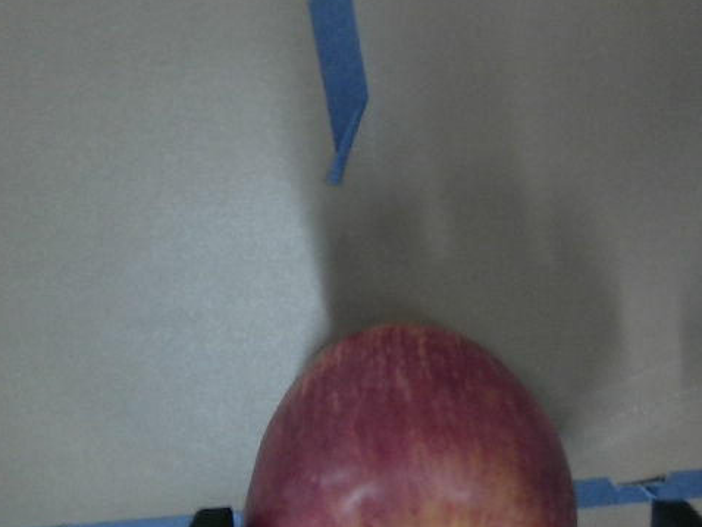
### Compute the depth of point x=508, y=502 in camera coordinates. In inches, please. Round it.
It's about 5 inches away.

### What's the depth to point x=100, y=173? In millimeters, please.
About 173 millimeters from the camera.

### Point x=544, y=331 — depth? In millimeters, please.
Roughly 171 millimeters from the viewpoint.

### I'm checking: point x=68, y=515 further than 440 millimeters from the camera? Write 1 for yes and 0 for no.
0

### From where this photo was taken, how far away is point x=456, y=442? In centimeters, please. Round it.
13 centimeters from the camera.

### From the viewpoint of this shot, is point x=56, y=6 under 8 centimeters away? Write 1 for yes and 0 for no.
0

